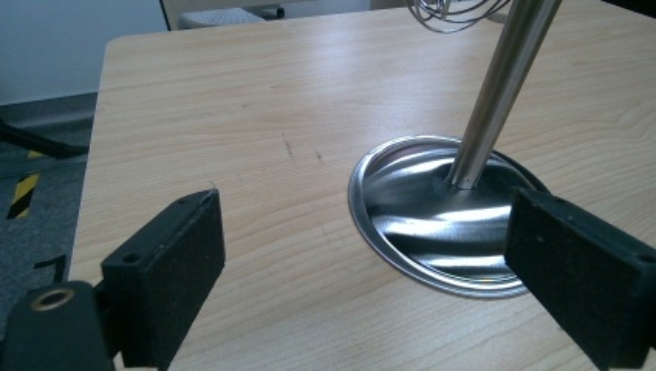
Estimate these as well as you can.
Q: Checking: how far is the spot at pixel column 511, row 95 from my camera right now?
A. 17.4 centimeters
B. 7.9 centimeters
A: A
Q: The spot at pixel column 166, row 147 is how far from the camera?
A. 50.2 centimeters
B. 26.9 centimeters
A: B
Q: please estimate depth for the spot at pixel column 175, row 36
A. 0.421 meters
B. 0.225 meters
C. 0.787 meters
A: A
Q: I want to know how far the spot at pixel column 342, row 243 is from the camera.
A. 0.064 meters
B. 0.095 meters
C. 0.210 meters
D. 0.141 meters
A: C
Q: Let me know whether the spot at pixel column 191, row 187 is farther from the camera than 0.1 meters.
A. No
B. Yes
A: B
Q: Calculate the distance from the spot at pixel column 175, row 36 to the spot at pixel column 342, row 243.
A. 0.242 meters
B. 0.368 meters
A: B
